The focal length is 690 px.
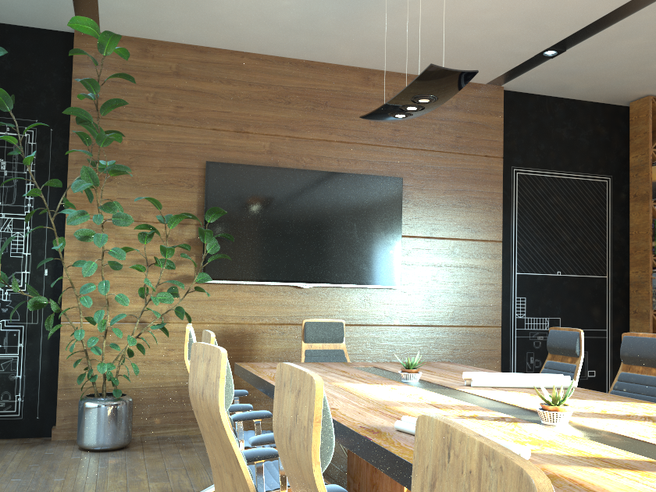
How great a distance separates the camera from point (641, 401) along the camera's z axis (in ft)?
11.6

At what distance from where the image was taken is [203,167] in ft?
22.0

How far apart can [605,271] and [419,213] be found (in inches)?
98.4

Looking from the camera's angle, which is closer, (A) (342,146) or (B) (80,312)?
(B) (80,312)

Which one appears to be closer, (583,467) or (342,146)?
(583,467)

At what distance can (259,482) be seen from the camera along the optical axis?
274cm

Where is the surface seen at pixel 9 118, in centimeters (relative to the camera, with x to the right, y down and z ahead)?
(-286, -115, 632)

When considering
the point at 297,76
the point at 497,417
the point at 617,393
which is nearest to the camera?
the point at 497,417

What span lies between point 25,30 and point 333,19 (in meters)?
2.83

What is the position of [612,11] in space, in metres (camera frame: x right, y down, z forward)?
(2.35, -1.93, 5.70)

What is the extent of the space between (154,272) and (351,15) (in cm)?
292

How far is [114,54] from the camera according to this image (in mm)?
6527

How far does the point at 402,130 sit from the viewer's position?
24.0 ft

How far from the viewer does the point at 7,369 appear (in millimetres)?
6168

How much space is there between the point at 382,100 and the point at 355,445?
527 cm

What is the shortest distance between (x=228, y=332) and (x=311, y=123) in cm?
225

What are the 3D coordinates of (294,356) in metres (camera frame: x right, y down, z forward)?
(-0.33, 1.09, 6.82)

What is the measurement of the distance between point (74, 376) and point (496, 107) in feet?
16.9

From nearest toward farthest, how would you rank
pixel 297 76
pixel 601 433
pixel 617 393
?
pixel 601 433 → pixel 617 393 → pixel 297 76

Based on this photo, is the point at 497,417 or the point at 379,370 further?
the point at 379,370

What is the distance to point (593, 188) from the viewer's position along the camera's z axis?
319 inches

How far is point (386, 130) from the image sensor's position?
23.9ft

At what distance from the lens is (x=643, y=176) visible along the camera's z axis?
25.7 ft
